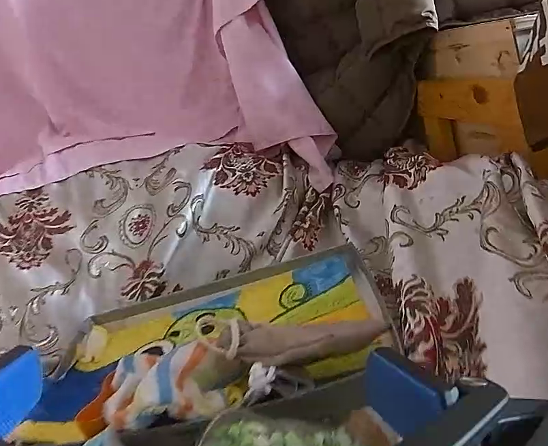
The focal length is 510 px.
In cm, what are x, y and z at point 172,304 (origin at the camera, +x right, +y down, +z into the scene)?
(-13.0, 10.5, 63.5)

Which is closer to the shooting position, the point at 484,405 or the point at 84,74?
the point at 484,405

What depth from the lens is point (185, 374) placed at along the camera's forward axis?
1.291ft

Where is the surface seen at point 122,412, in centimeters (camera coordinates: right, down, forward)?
(-11.6, 14.9, 36.5)

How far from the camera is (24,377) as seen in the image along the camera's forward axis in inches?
4.15

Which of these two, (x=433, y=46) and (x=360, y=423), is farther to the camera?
(x=433, y=46)

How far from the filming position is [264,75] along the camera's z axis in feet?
2.744

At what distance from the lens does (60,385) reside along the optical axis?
19.80 inches

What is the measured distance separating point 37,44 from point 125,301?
71.3cm

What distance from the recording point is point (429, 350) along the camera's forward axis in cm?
37.1

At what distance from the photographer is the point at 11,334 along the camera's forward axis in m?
0.614

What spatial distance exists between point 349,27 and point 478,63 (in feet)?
0.819

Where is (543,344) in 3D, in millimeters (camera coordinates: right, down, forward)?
(189, 81, 308)

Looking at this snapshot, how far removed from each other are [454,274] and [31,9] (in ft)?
3.466

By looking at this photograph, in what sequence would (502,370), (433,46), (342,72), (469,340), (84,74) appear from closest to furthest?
(502,370), (469,340), (433,46), (342,72), (84,74)

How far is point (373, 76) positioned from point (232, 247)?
0.348 metres

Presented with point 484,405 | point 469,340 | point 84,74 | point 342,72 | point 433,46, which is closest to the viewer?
point 484,405

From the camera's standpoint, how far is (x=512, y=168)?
48.4cm

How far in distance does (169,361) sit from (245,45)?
0.613 meters

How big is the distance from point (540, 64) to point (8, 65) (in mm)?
1061

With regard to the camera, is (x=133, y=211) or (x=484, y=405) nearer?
(x=484, y=405)

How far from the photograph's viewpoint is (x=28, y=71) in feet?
3.307

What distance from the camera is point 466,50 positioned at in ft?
2.112
